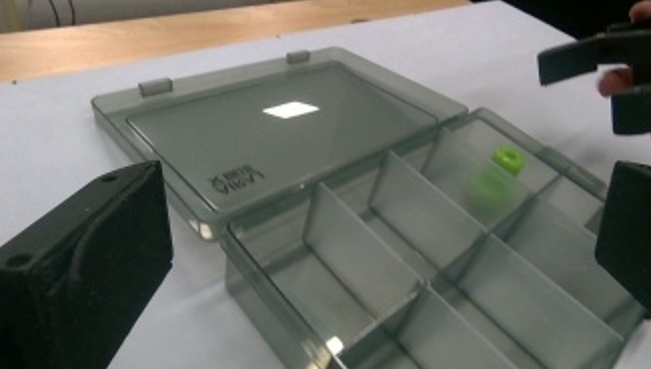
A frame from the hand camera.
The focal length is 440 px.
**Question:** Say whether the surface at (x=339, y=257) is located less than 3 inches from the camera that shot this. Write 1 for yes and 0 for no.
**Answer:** 0

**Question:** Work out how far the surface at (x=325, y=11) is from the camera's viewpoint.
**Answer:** The surface at (x=325, y=11) is at a depth of 20.0 inches.

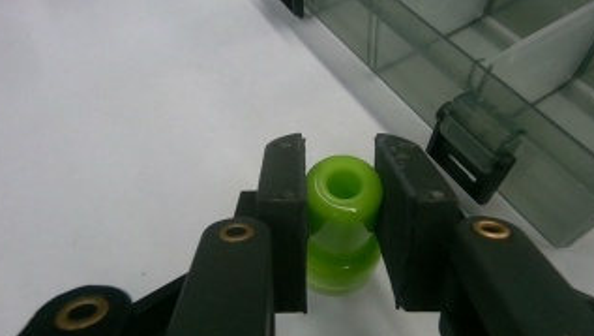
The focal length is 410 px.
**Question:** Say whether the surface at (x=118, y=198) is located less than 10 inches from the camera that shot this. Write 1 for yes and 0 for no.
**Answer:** 1

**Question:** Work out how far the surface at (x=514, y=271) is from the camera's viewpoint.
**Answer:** The surface at (x=514, y=271) is at a depth of 2.3 inches.

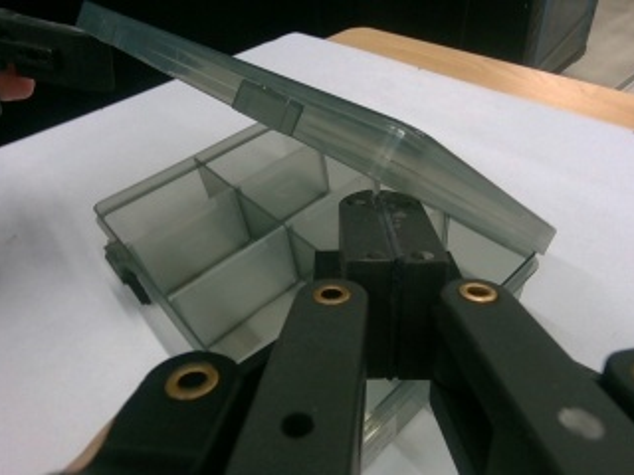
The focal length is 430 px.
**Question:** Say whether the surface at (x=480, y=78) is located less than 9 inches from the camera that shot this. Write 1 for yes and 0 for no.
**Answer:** 0

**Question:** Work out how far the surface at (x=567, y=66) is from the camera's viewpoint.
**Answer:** The surface at (x=567, y=66) is at a depth of 69.6 inches.

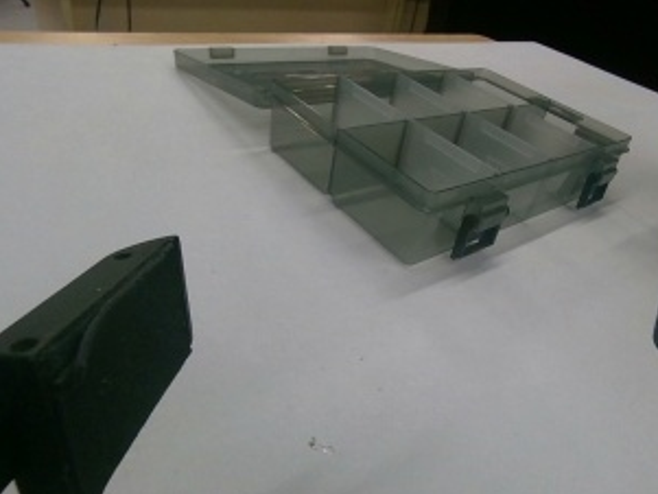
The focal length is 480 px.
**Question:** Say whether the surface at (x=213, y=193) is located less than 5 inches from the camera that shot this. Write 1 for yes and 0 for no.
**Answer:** 0

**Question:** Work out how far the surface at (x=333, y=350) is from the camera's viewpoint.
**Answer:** The surface at (x=333, y=350) is at a depth of 6.9 inches.

